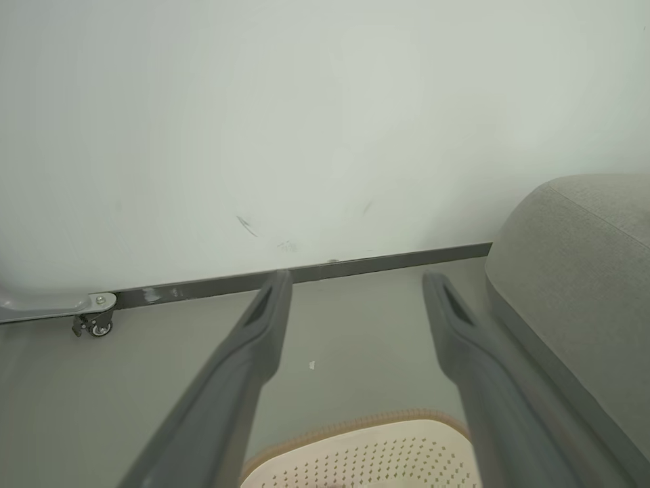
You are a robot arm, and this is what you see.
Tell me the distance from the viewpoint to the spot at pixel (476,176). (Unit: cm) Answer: Somewhere near 73.9 centimeters.
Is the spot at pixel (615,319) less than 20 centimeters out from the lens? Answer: no
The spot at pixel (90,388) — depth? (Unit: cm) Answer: Estimated at 58.3 centimeters.
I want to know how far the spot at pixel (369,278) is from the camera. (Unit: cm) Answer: The depth is 81.6 centimeters.
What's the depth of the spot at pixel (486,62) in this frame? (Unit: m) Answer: Estimated at 0.580 meters.
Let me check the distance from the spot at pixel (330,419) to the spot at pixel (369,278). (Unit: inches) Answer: Around 14.1 inches, point to point.
